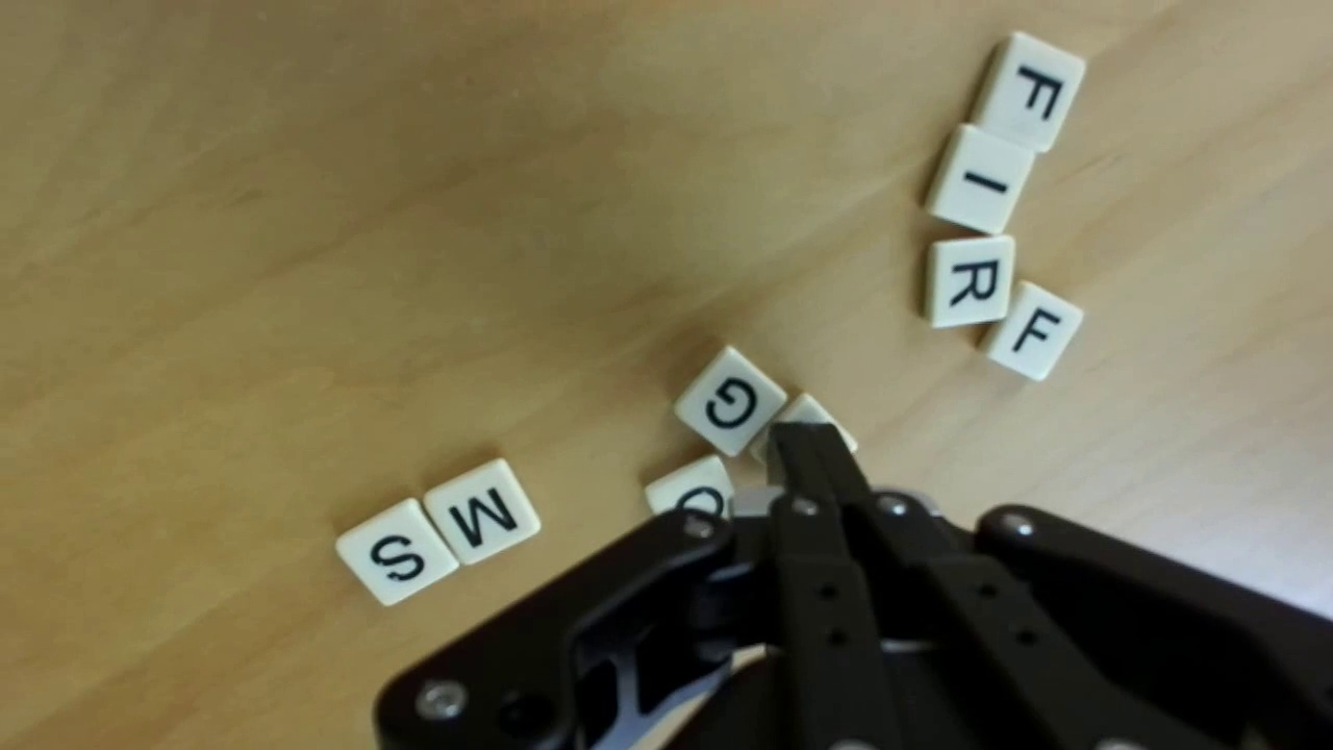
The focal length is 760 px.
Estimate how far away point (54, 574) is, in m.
0.149
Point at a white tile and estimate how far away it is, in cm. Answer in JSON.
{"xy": [819, 418], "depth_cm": 17.1}
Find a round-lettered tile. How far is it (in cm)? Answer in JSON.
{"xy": [690, 484], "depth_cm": 16.8}
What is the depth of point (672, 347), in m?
0.161
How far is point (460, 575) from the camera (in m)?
0.169
